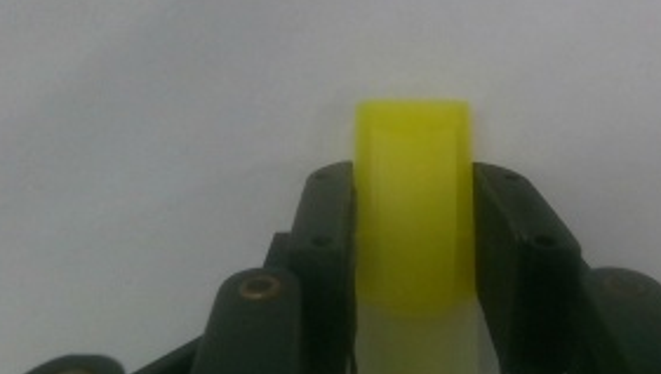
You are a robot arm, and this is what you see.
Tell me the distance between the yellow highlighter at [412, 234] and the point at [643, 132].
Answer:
My estimate is 6.7 centimetres.
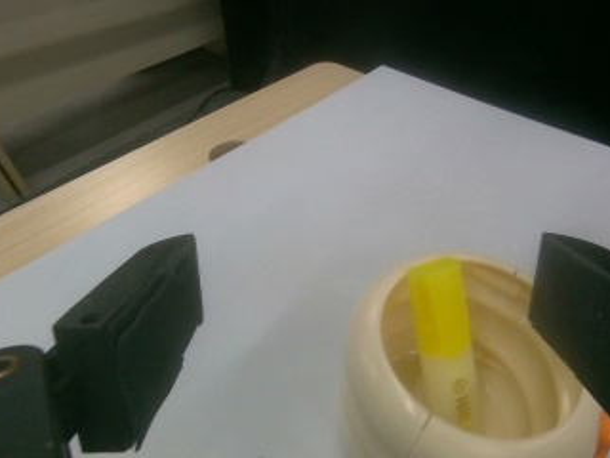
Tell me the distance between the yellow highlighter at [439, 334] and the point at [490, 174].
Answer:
My estimate is 26.0 centimetres.
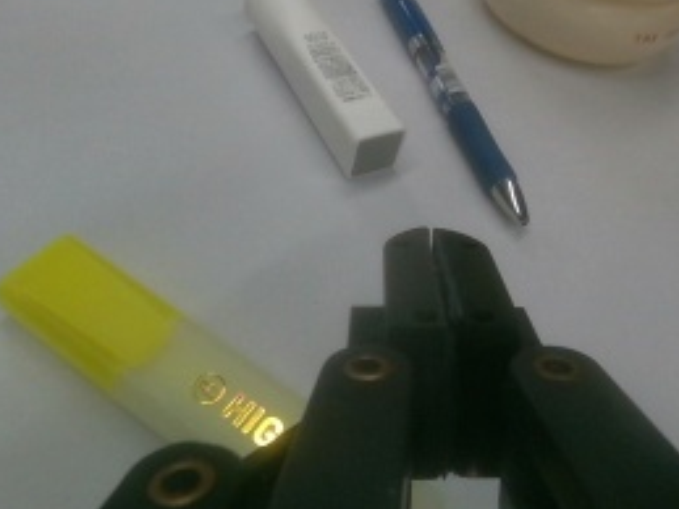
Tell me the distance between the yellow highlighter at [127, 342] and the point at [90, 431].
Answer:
My estimate is 2.2 centimetres.
